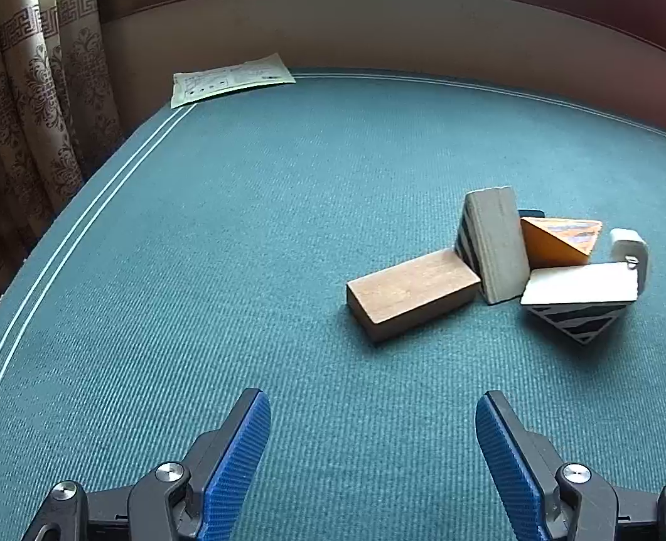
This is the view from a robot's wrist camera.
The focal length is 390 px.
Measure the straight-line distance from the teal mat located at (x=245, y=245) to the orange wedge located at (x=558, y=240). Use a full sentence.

From the teal mat located at (x=245, y=245) to the orange wedge located at (x=558, y=240) it is 6.8 inches.

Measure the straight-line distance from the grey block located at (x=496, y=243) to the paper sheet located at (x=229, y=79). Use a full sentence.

From the grey block located at (x=496, y=243) to the paper sheet located at (x=229, y=79) it is 15.1 inches.

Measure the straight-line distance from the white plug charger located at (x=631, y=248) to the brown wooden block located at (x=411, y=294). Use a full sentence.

From the white plug charger located at (x=631, y=248) to the brown wooden block located at (x=411, y=294) it is 4.7 inches.

